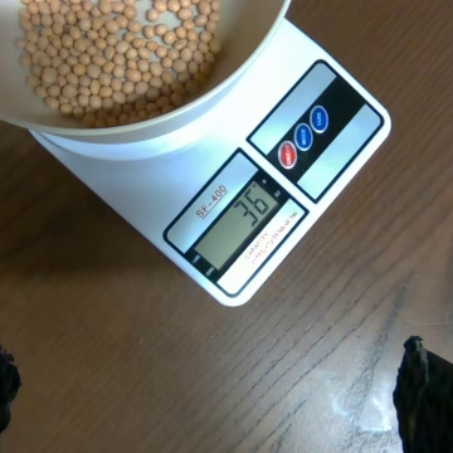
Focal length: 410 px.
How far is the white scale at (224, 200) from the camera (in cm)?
24.2
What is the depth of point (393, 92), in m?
0.262
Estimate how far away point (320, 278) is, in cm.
24.9
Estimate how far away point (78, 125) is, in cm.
21.0
